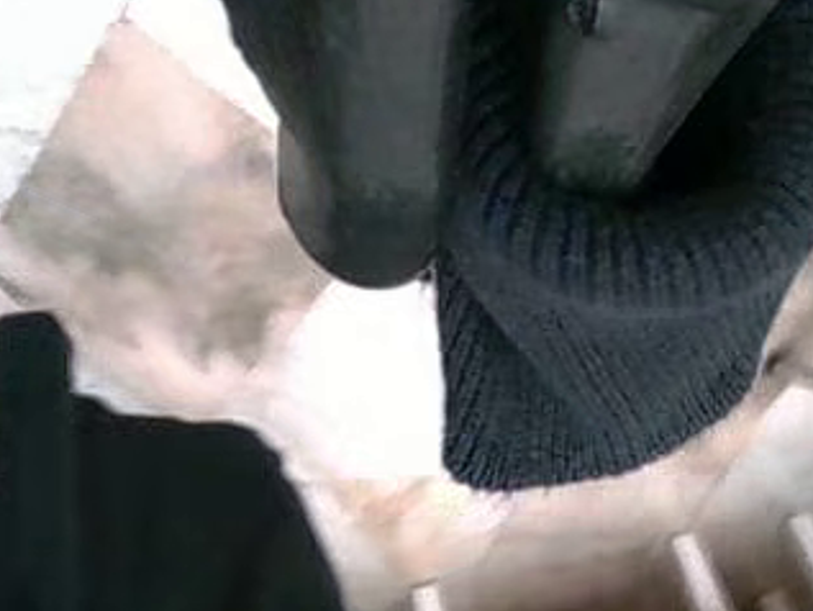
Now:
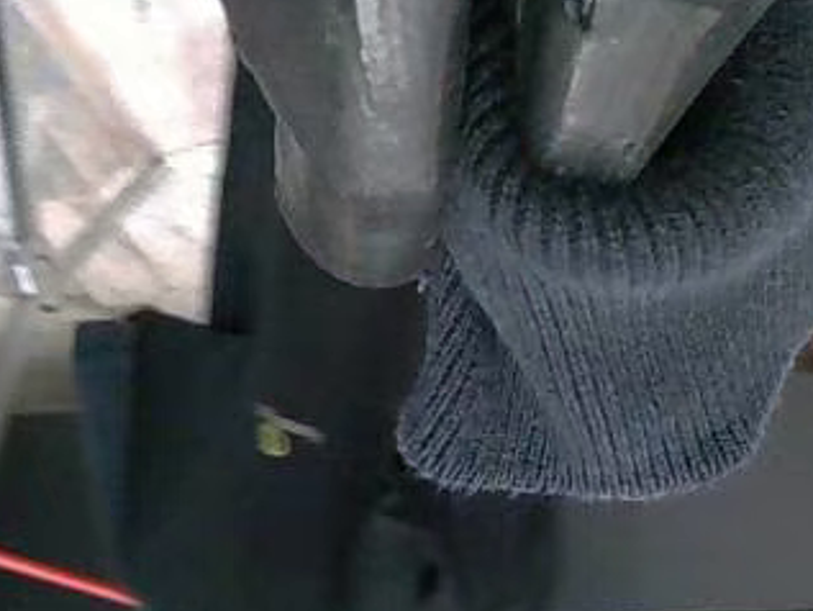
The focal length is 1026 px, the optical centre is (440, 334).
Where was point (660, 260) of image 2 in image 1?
moved
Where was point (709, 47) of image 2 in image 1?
on the gripper
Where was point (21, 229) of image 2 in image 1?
out of view
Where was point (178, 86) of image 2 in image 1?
out of view
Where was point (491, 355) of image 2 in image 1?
on the gripper
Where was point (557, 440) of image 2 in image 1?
on the gripper
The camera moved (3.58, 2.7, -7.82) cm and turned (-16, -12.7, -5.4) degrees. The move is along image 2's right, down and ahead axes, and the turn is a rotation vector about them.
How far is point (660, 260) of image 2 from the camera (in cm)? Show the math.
Match in image 1: it moved, so can't triangulate
Depth by eye ≈ 7.3 cm
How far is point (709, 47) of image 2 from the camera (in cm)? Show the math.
Match in image 1: it moves with the camera, so can't triangulate
Depth by eye ≈ 6.3 cm
